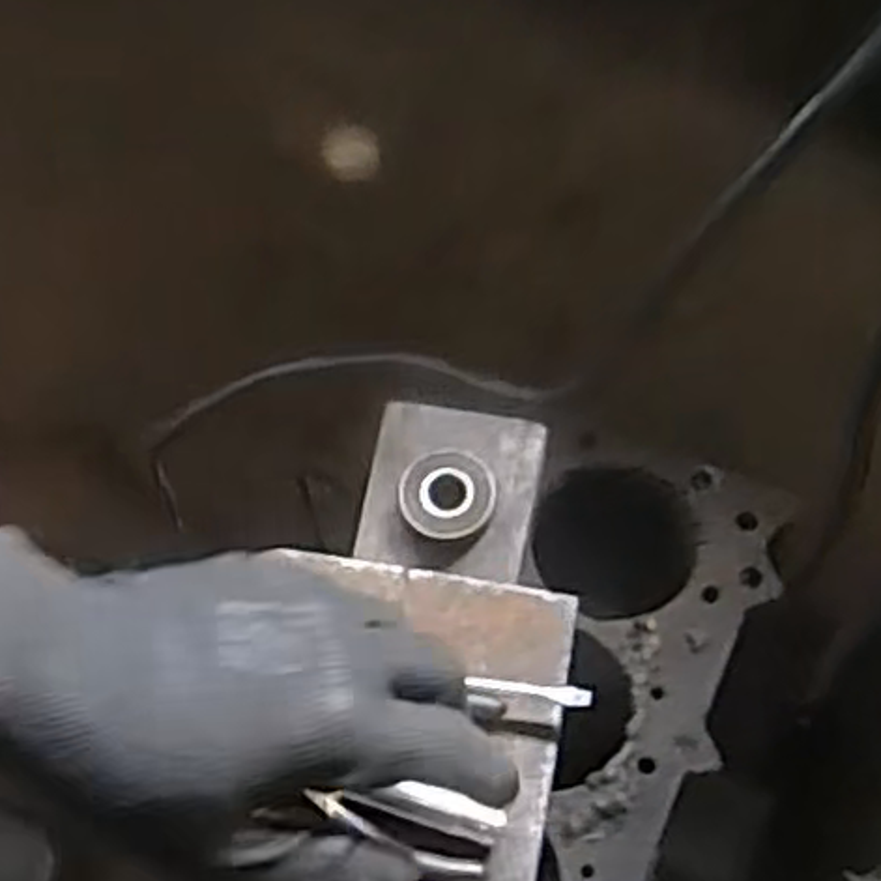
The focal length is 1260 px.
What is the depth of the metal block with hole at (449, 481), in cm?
53.7
